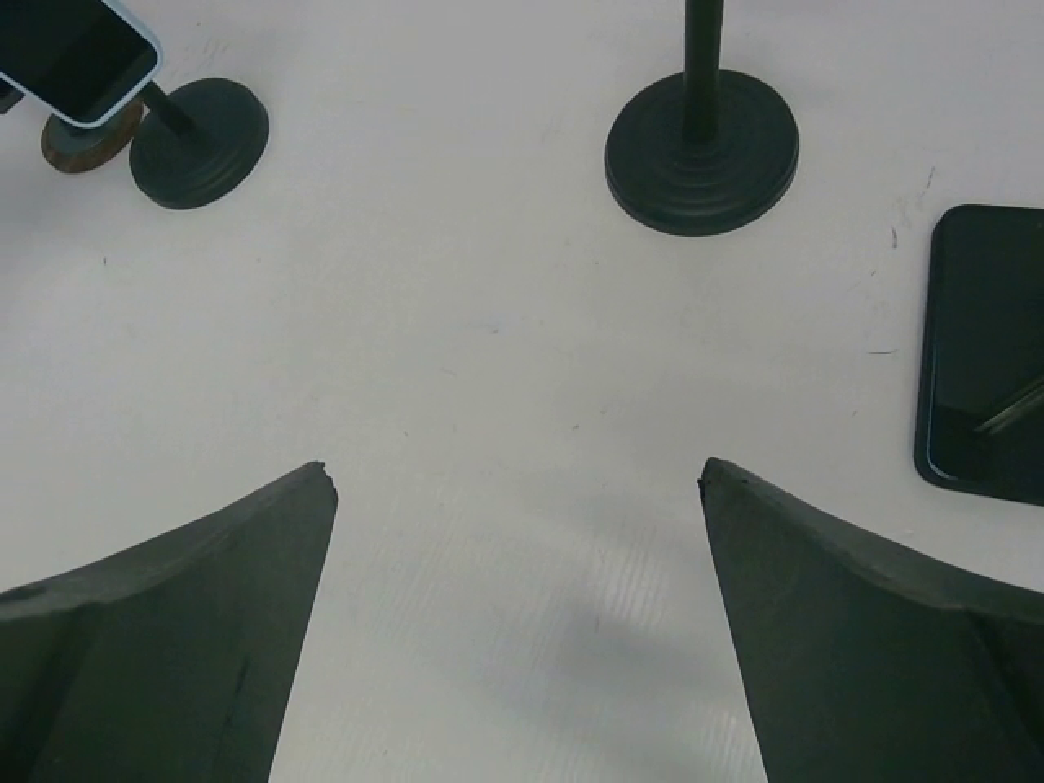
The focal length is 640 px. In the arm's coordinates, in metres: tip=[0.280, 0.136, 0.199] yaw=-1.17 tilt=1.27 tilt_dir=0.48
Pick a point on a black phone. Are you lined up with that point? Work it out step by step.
Black phone: pixel (981, 411)
Where the gripper would land, going straight down: (606, 568)
Offset right in the picture ≈ 0.180 m
Offset up in the picture ≈ 0.065 m
Picture right, in the arm's axes = (cos(yaw), sin(yaw)) = (cos(-1.17), sin(-1.17)) = (0.390, -0.921)
Picture up, in the arm's axes = (-sin(yaw), cos(yaw)) = (0.921, 0.390)
Move = offset right * picture right + offset up * picture up = 0.180 * (0.390, -0.921) + 0.065 * (0.921, 0.390) = (0.130, -0.140) m
Target = tip + move = (0.280, 0.136) + (0.130, -0.140) = (0.410, -0.004) m
Length of the move = sqrt(0.130^2 + (-0.140)^2) = 0.191 m
Lined up (within 0.02 m)? 0.191 >= 0.02, so no
